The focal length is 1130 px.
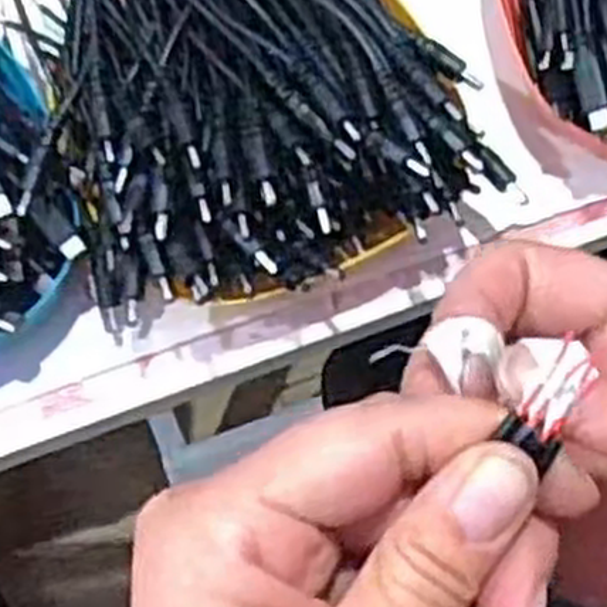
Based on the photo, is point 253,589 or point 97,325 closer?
point 253,589

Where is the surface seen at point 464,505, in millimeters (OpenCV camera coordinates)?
(30, 38, 210)

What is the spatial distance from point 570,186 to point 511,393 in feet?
0.740

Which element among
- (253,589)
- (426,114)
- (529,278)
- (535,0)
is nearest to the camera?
(253,589)

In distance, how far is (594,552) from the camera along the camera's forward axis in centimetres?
27.5

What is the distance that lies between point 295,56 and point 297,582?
0.212m

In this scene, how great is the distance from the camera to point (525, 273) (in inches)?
9.83

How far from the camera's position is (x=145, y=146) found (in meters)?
0.366

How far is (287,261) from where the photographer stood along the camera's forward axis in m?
0.382

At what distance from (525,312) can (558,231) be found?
0.580 ft

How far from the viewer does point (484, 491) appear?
0.689 ft

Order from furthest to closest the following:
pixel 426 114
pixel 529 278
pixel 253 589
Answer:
pixel 426 114
pixel 529 278
pixel 253 589

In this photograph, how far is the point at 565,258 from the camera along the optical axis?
0.251 meters

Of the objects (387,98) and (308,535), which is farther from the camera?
(387,98)

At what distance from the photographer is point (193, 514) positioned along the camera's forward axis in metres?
0.209

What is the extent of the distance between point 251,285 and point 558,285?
0.485ft

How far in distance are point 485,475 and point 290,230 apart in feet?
0.605

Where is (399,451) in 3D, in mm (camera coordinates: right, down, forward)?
(18, 28, 214)

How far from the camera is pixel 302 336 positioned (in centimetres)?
40.7

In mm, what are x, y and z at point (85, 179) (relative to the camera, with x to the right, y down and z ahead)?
(-73, -42, 389)

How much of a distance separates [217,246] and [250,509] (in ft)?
0.579

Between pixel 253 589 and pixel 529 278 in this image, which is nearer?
pixel 253 589

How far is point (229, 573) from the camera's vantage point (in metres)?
0.203
